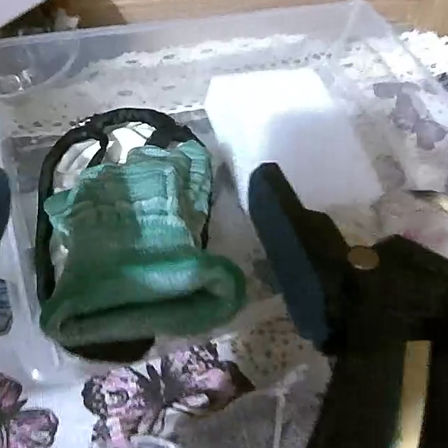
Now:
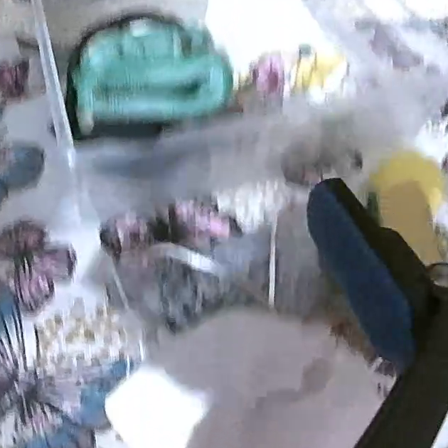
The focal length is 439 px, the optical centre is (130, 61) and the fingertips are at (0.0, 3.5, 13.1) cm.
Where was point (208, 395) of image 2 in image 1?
out of view
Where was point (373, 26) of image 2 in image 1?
[395, 91]
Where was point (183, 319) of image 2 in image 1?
out of view
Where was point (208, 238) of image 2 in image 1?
[206, 396]
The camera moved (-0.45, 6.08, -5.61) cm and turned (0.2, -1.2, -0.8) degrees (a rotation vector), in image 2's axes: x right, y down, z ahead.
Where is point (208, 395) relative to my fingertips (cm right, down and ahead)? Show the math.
Same point in image 1: out of view, so can't triangulate
Estimated depth ~ 13.4 cm
Right of the camera ~ 3.1 cm
Down from the camera ~ 13.2 cm
From the fingertips = (right, down, depth) - fingertips = (3.1, 13.2, 13.4) - (0.0, 3.5, 13.1) = (3.1, 9.7, 0.3) cm
If I closed now, would that point be between the fingertips? no
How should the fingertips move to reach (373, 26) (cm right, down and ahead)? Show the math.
Same point in image 1: (395, 91)
Lens distortion: too large to triangulate
Estimated depth ~ 30.5 cm
Right of the camera ~ 19.1 cm
Down from the camera ~ -2.7 cm
From the fingertips = (right, down, depth) - fingertips = (19.1, -2.7, 30.5) - (0.0, 3.5, 13.1) = (19.1, -6.2, 17.4) cm
If I closed now, would that point be between the fingertips? no
